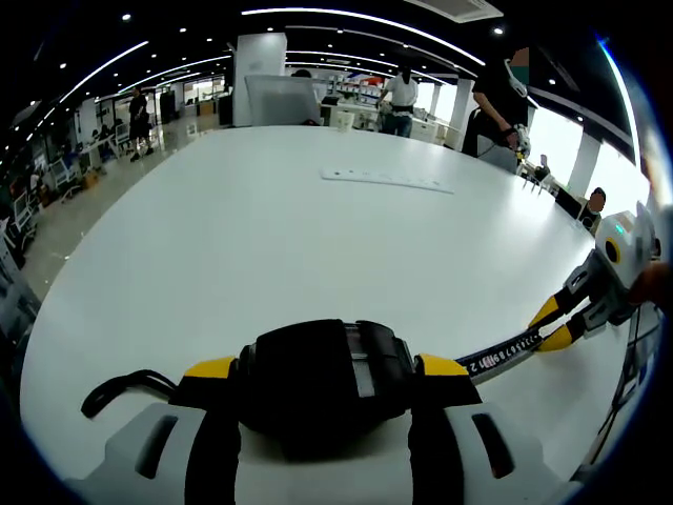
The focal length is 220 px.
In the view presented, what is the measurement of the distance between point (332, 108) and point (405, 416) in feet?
9.609

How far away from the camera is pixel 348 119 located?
29.14 inches

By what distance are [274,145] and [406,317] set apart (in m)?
0.572

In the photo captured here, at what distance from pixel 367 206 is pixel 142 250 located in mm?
334

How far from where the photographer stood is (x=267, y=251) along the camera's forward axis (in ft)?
0.774

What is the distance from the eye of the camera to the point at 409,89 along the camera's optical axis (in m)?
2.025

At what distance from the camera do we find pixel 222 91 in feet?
12.388

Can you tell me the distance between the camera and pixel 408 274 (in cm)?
23.3

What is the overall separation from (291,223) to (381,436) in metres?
0.249

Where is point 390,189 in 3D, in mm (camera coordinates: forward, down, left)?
(396, -124, -110)

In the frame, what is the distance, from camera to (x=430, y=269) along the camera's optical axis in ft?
0.793

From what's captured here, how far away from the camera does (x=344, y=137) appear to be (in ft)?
2.374

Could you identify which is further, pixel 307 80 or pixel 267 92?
pixel 307 80

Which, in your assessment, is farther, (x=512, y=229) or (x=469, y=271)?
(x=512, y=229)

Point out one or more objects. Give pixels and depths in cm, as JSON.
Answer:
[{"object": "black case", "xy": [326, 391], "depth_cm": 6.4}]

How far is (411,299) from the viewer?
0.678ft

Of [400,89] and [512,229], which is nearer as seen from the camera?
[512,229]

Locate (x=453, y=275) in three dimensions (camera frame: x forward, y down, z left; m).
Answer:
(0.239, 0.023, -0.146)
